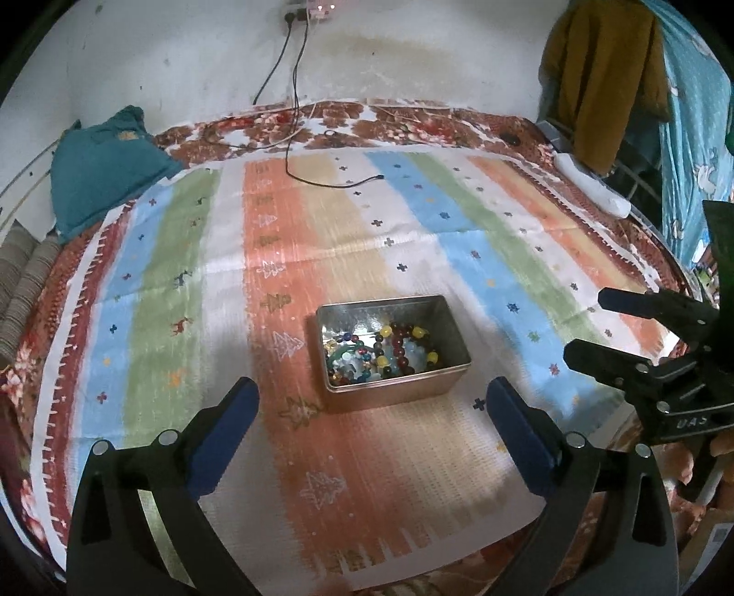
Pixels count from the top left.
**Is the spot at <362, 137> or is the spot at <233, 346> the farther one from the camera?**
spot at <362, 137>

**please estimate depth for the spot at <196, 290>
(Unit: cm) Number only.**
34.6

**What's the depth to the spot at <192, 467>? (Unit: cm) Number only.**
5.7

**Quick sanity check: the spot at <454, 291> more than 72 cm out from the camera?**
No.

